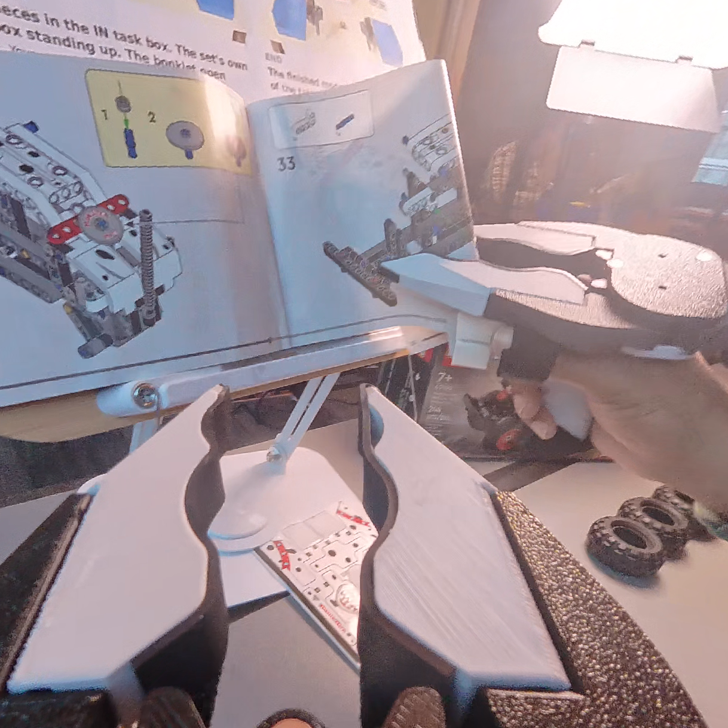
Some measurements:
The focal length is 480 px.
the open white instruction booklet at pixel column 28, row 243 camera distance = 7 in
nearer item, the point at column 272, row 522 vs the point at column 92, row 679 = The point at column 92, row 679
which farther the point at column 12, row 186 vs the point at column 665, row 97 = The point at column 665, row 97
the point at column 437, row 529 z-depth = 3 in
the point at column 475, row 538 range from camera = 3 in
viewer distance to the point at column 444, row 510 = 4 in
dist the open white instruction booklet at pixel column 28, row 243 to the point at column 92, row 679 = 7 in
